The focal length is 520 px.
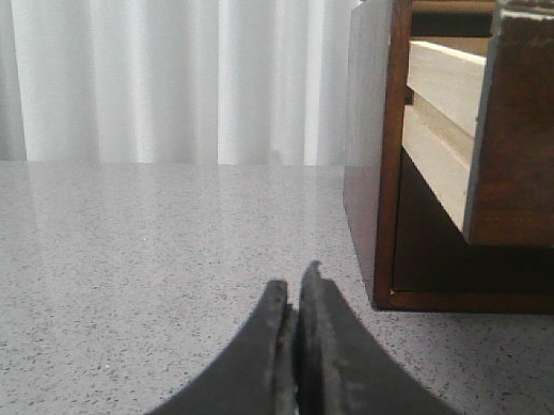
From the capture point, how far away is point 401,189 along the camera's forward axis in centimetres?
32.8

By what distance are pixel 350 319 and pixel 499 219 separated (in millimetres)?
102

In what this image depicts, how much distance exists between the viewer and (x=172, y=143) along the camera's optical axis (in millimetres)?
776

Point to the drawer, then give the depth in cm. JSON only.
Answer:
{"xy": [553, 126], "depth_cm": 16.4}

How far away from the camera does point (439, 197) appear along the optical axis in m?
0.226

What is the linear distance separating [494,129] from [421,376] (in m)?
0.168

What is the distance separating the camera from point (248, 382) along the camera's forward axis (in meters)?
0.075

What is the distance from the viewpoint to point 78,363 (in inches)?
11.90

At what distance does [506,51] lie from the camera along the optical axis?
0.515 ft

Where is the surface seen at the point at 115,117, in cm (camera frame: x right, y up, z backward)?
(-23.1, 12.9, -76.6)

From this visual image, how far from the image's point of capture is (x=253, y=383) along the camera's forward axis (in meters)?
0.074

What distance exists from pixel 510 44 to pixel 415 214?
7.32 inches

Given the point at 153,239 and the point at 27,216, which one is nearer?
the point at 153,239

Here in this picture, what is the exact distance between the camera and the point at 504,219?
6.96 inches

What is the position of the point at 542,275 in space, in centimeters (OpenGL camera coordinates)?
(17.6, -4.5, -34.1)

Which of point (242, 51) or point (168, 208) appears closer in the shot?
point (168, 208)

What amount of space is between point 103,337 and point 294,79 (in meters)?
0.503
